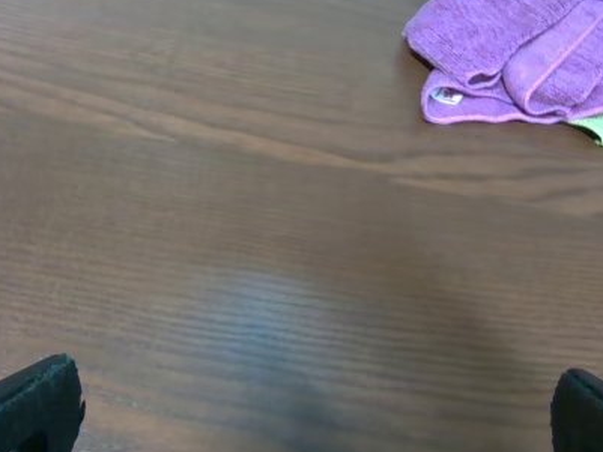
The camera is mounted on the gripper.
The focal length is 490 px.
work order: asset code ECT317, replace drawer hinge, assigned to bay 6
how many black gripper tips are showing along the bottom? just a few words two of them
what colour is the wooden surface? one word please brown
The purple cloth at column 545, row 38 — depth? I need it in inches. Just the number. 15.0
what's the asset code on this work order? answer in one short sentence the asset code is ECT317.
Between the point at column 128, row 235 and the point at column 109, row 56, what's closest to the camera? point at column 128, row 235
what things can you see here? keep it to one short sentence there's a folded purple cloth with a bit of something green under it on a wooden surface, plus two black gripper tips at the bottom corners.
